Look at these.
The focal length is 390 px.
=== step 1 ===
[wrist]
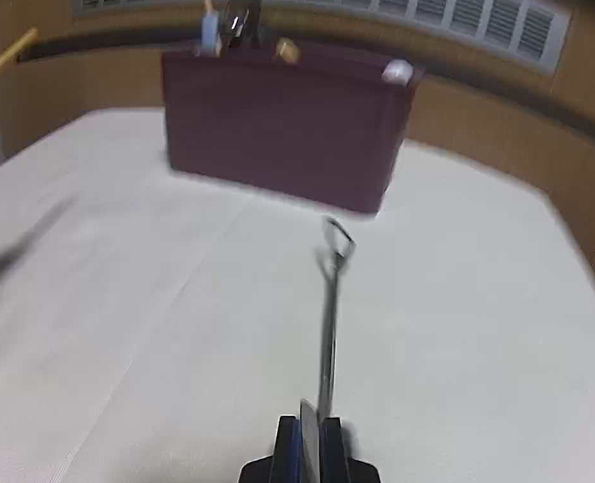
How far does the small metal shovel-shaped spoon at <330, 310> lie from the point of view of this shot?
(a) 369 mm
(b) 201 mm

(b)

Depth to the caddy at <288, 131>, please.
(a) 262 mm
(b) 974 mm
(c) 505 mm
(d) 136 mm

(a)

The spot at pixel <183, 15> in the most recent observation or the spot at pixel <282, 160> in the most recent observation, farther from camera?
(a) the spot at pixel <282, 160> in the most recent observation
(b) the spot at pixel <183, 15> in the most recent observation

(b)

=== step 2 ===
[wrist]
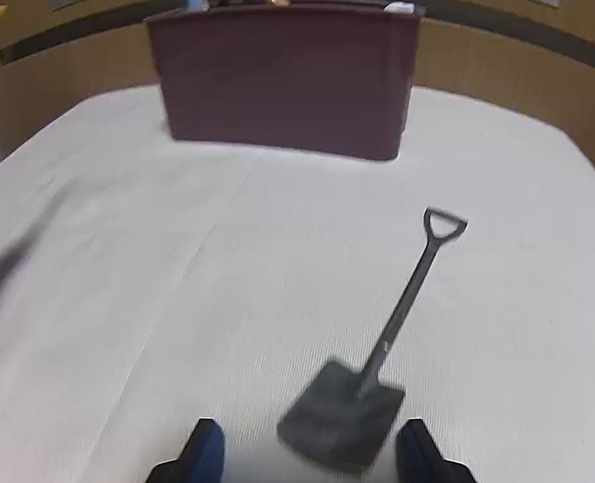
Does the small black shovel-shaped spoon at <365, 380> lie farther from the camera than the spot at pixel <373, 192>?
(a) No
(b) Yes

(a)

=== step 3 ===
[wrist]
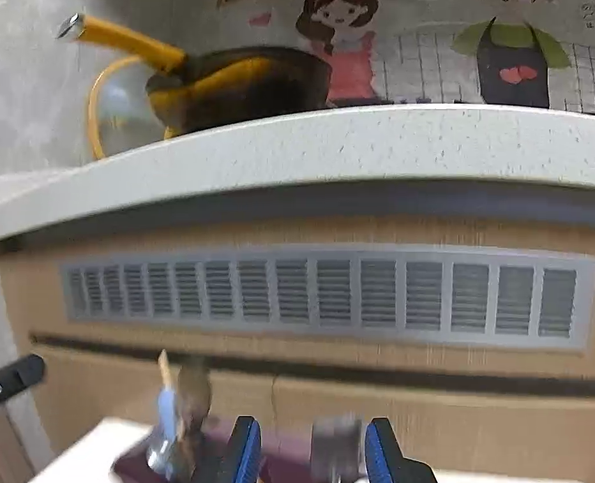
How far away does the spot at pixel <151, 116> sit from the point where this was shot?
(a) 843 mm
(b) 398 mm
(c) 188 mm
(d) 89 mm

(a)

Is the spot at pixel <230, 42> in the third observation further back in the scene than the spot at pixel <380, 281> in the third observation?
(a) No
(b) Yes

(b)

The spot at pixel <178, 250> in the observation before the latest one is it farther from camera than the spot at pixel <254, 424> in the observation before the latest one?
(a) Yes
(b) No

(a)

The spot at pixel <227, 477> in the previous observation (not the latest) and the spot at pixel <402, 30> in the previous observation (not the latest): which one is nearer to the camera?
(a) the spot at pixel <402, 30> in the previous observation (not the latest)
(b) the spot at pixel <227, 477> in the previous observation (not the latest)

(b)

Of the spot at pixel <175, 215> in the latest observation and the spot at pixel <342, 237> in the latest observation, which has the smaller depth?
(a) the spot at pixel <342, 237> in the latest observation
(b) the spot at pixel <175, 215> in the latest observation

(a)

